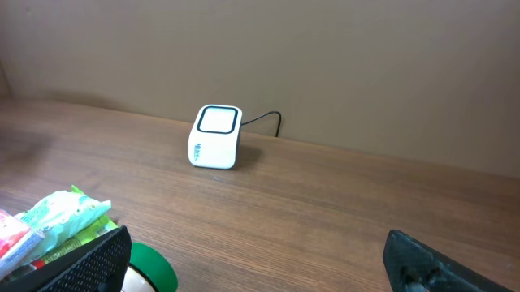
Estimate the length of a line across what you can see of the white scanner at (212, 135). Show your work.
Physical size ≈ 9.2 cm
Endpoints: (190, 133), (239, 138)
Apparent size = √((239 − 190)² + (138 − 133)²) = 49 px
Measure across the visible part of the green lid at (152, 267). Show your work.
Physical size ≈ 2.1 cm
Endpoints: (145, 275), (163, 257)
Apparent size = √((163 − 145)² + (275 − 257)²) = 25 px
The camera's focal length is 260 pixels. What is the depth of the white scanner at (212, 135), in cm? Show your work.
Distance = focal length × physical size ÷ apparent size = 260 × 9.2 ÷ 49 = 48.8 cm
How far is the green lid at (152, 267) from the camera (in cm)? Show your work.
Distance = focal length × physical size ÷ apparent size = 260 × 2.1 ÷ 25 = 21.8 cm
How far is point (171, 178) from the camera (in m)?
0.459
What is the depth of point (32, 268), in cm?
26.4
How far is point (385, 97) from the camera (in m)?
0.545
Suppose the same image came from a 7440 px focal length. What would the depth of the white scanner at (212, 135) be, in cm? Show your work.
Distance = focal length × physical size ÷ apparent size = 7440 × 9.2 ÷ 49 = 1396.9 cm
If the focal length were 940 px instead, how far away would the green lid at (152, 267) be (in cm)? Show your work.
Distance = focal length × physical size ÷ apparent size = 940 × 2.1 ÷ 25 = 79.0 cm
